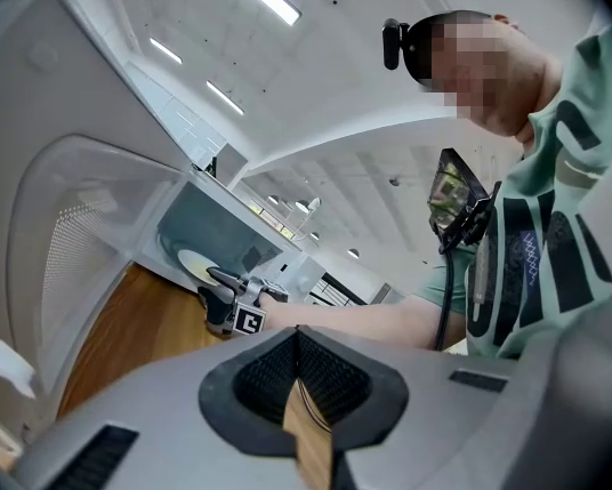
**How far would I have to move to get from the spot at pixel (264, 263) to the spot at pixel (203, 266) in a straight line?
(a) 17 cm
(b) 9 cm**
a

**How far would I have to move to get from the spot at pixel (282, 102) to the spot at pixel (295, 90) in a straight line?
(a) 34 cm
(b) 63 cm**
b

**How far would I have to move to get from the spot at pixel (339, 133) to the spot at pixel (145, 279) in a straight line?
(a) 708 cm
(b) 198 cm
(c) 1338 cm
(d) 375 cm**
b

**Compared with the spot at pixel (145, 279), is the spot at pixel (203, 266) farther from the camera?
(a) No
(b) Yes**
b

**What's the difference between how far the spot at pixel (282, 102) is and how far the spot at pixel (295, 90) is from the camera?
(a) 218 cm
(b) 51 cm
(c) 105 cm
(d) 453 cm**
b

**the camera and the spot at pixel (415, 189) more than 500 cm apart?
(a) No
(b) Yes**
a

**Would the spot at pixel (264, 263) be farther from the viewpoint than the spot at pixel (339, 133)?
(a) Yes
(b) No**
b

